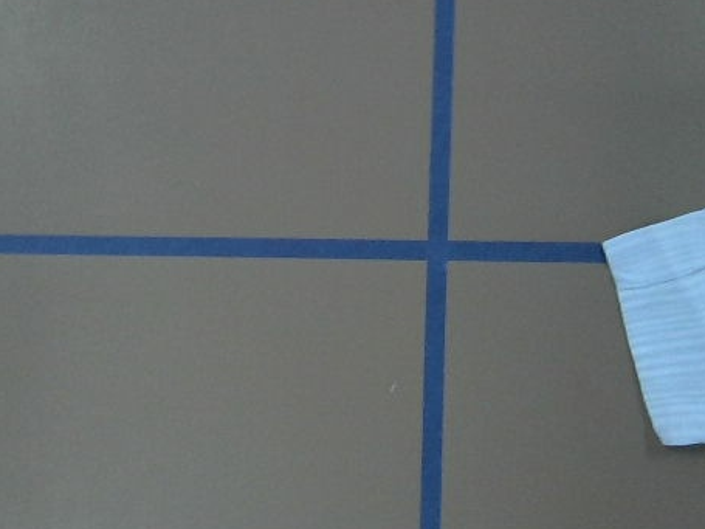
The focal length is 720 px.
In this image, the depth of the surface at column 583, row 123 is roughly 36 centimeters.
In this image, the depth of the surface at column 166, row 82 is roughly 37 centimeters.
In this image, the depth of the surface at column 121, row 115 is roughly 37 centimeters.
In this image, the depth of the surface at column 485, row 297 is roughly 35 centimeters.
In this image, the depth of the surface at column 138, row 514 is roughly 36 centimeters.
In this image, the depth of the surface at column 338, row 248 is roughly 36 centimeters.
